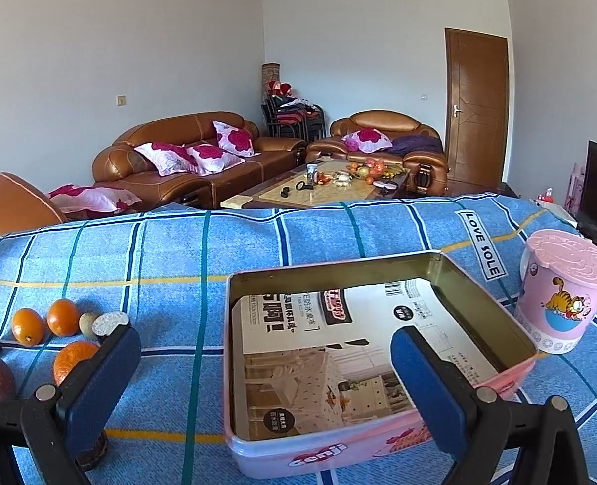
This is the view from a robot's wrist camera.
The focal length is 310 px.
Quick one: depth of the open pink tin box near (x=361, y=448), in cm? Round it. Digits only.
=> 13
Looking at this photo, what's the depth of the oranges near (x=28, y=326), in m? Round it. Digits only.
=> 0.18
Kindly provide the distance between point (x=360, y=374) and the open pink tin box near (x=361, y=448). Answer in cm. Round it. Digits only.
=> 8
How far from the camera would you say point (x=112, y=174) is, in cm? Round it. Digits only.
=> 194
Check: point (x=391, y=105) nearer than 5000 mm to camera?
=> yes
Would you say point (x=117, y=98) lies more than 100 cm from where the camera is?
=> yes
